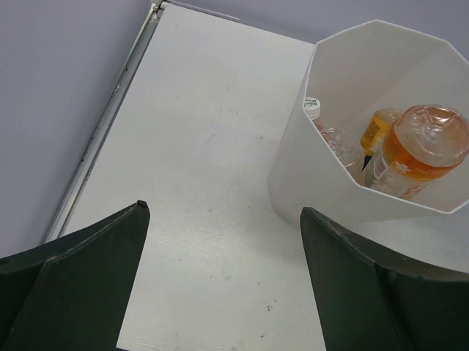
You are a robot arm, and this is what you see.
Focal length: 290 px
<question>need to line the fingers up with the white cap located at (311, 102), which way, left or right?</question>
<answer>right</answer>
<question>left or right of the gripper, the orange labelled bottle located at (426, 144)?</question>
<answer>right</answer>
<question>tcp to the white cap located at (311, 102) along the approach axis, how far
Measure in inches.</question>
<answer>roughly 8.7in</answer>
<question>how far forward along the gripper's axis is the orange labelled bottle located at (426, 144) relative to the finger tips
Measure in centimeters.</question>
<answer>roughly 9.3cm</answer>
